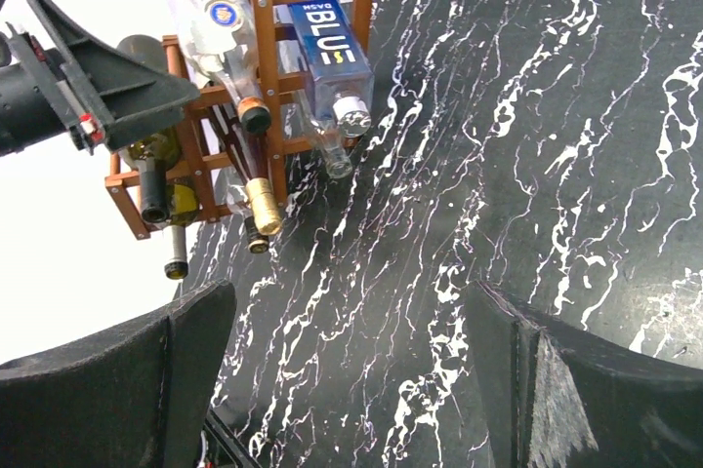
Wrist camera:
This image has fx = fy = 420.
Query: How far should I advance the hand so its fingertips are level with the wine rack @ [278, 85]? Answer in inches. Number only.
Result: 14.4
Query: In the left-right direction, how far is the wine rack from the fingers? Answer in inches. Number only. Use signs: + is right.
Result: -3.8
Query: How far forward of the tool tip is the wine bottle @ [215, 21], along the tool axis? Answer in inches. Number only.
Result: 14.3
